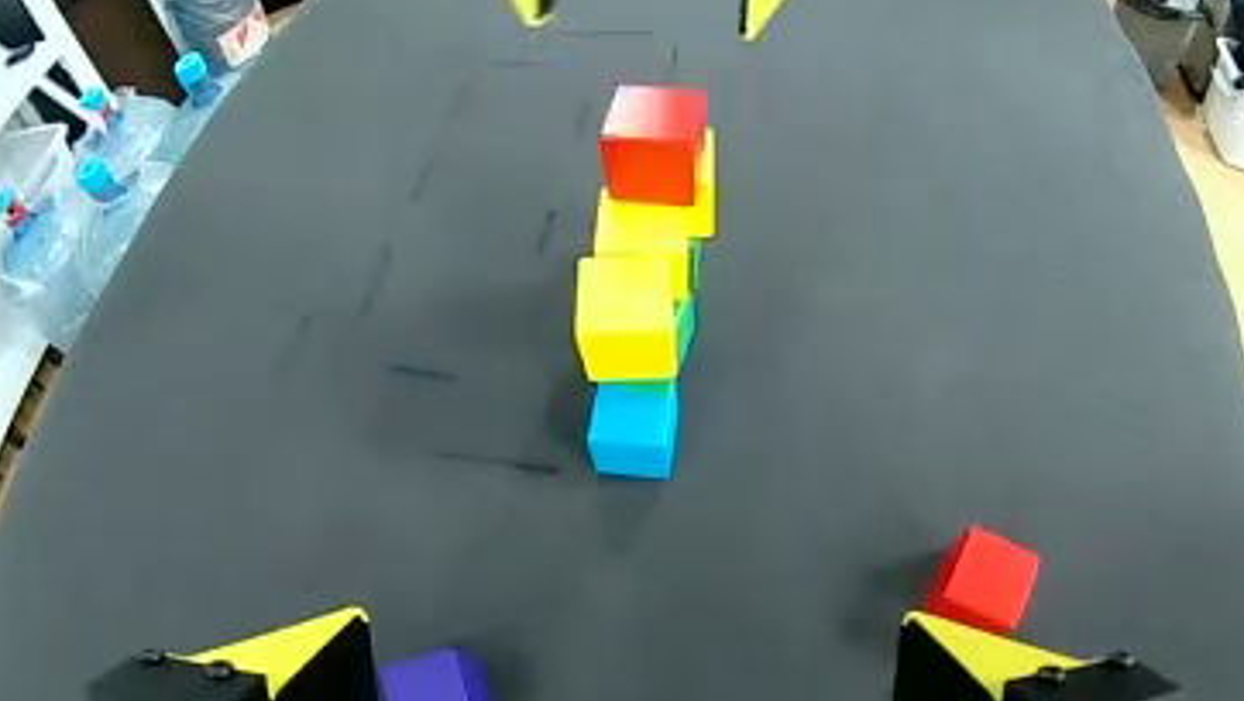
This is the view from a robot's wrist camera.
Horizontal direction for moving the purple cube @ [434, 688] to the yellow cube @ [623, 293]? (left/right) right
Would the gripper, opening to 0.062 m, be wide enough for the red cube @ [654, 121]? Yes.
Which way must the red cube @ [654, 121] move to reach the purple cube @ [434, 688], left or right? left
